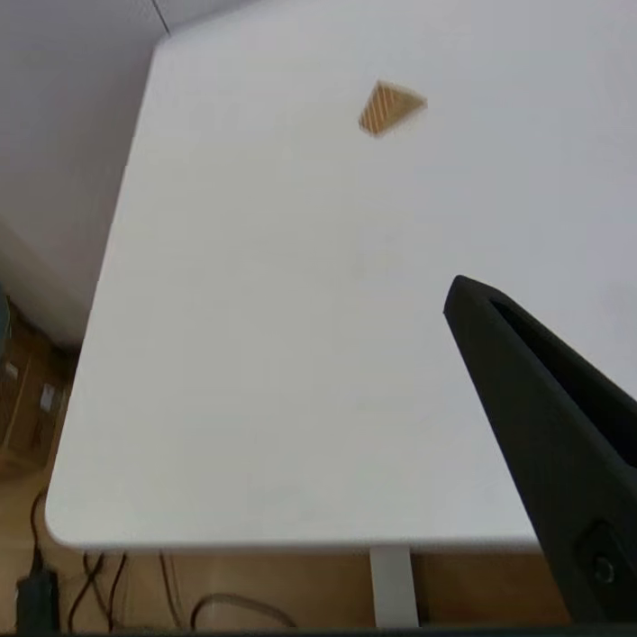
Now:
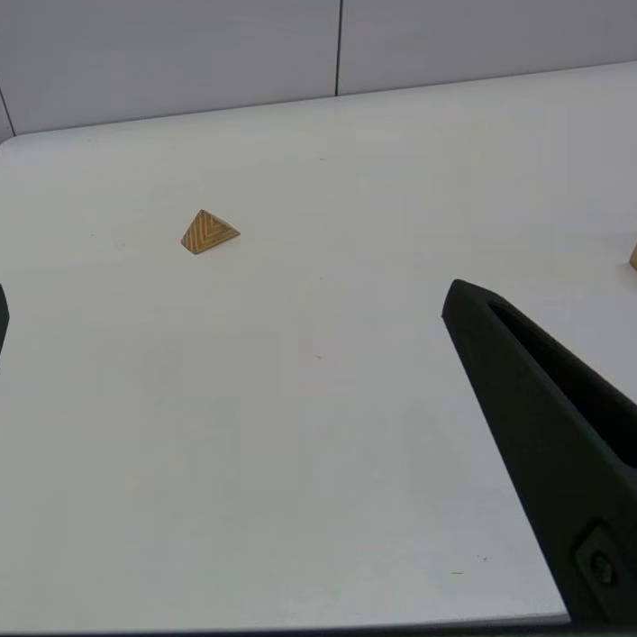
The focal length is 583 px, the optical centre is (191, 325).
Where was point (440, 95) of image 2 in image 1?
out of view
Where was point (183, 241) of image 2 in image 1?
[361, 122]
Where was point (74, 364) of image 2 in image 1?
[261, 276]
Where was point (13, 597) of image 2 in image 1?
[233, 501]
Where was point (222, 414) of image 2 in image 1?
[421, 317]
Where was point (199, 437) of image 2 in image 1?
[397, 343]
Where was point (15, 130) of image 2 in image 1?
[167, 23]
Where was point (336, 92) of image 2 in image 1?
out of view
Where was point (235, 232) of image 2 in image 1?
[421, 104]
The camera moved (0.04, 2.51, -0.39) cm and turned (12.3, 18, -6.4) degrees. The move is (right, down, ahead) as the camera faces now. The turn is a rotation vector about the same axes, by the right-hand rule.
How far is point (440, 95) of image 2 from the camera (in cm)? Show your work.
Same point in image 1: out of view, so can't triangulate
Depth ~ 66.5 cm
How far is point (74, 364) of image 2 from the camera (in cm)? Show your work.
Same point in image 1: (261, 276)
Lens distortion: small
Corrected for the turn = (261, 276) rotated by (-12.3, -18, 6.4) degrees = (74, 400)
Disparity in y = 400 - 364 = 36 px
Pixels from centre = 400 - 325 = 75 px
Depth = (focal length * move down - pixels from centre * move ahead) / disparity = (583 * 2.51 - 75 * (-0.39)) / 36 = (1463.33 - (-29.25)) / 36 = 1492.58 / 36 = 41.5 cm
